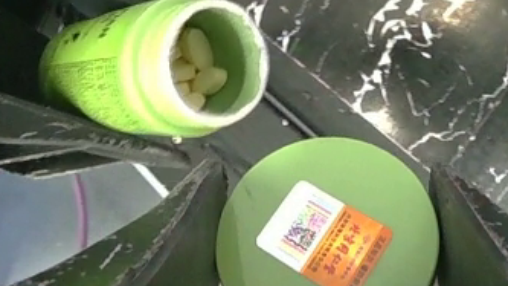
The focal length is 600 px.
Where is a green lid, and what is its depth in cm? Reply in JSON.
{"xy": [328, 233], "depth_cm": 13.0}
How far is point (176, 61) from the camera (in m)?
0.206
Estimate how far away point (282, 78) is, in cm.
47.3
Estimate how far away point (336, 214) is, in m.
0.132
